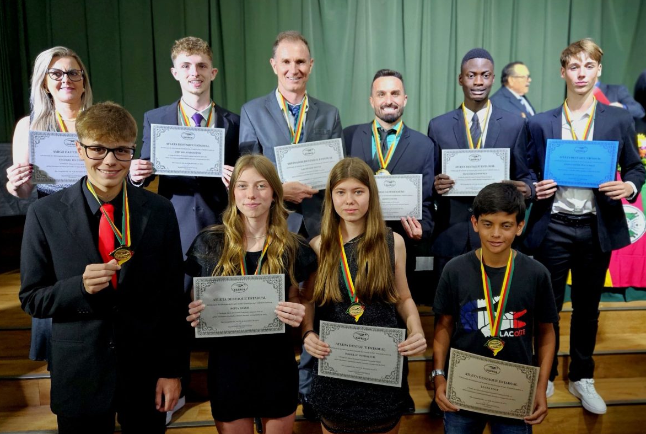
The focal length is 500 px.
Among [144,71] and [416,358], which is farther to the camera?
[144,71]

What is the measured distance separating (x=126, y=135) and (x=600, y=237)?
2.28 metres

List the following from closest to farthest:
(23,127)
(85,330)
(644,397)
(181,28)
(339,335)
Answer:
(85,330) → (339,335) → (23,127) → (644,397) → (181,28)

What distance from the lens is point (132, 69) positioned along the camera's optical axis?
6.13 meters

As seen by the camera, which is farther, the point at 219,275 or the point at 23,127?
the point at 23,127

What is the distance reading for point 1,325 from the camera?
10.1ft

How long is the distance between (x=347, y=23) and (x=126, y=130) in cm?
542

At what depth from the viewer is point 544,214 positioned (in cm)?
260

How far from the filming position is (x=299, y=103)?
100 inches

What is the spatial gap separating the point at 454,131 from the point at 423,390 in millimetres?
1524

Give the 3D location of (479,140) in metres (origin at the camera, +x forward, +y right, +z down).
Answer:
(2.63, 0.83, -0.41)

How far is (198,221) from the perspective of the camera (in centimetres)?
250

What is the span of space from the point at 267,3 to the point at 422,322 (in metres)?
4.68

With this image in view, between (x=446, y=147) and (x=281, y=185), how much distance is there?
109 centimetres

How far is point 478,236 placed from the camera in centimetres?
261

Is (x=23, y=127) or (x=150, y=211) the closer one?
(x=150, y=211)

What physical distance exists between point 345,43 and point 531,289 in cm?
526

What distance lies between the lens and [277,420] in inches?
74.3

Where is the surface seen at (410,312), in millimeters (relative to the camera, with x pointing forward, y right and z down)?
(1946, 343, 376)

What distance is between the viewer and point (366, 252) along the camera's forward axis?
1.92 meters

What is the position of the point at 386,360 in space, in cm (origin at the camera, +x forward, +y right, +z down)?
(183, 23, 53)

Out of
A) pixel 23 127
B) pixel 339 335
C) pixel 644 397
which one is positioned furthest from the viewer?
pixel 644 397

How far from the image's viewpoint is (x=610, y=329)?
3456mm
